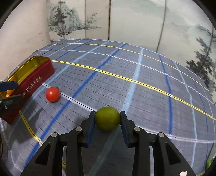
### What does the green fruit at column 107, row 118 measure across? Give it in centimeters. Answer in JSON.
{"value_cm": 3.3}

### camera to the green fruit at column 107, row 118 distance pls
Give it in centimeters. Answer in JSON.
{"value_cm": 9.9}

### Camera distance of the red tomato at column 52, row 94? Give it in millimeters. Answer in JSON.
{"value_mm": 132}

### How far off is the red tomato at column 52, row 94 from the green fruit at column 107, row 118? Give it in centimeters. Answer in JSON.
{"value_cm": 11.2}

